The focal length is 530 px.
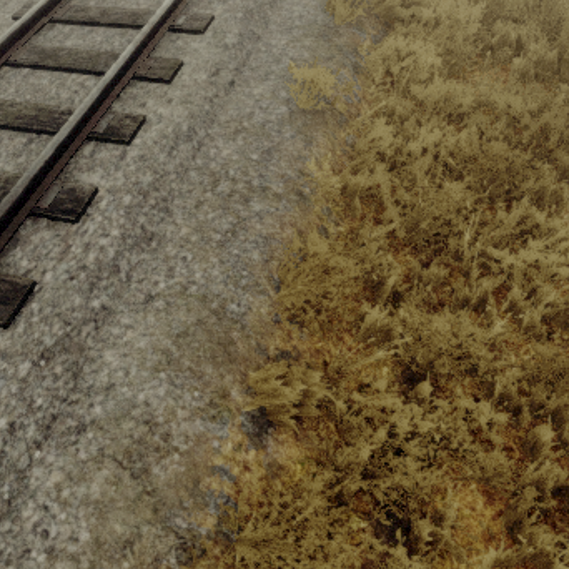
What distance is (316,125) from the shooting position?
5.07m

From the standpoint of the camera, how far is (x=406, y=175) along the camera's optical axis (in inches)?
197

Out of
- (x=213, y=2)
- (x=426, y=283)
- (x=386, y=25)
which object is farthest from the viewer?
(x=386, y=25)

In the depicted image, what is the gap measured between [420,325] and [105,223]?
2.46 meters

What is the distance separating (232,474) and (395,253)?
2.42 m

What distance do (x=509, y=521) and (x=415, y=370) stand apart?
3.40ft

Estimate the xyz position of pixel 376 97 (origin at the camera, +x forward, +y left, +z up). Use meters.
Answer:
(5.93, -1.00, 2.10)

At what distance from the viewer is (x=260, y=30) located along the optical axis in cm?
605

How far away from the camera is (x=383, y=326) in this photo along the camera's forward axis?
3988mm

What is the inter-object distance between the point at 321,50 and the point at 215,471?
4615mm

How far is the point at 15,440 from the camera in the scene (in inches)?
121

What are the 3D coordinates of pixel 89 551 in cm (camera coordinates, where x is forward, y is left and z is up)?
(280, 104, -140)

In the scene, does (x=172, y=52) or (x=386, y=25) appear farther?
(x=386, y=25)

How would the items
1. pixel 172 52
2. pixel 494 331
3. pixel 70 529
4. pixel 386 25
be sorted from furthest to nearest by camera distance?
pixel 386 25 → pixel 172 52 → pixel 494 331 → pixel 70 529

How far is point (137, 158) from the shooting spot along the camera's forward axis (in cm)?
449

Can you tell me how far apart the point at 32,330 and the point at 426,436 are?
2.64m

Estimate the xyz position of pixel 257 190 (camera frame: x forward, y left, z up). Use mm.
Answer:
(4460, 248, 806)

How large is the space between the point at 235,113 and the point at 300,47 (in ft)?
4.51

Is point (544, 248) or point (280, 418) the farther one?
point (544, 248)

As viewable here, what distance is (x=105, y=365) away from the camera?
11.3 feet

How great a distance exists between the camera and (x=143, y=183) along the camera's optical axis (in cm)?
435

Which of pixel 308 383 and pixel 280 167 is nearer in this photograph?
pixel 308 383

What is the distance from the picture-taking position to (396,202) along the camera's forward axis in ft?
16.3
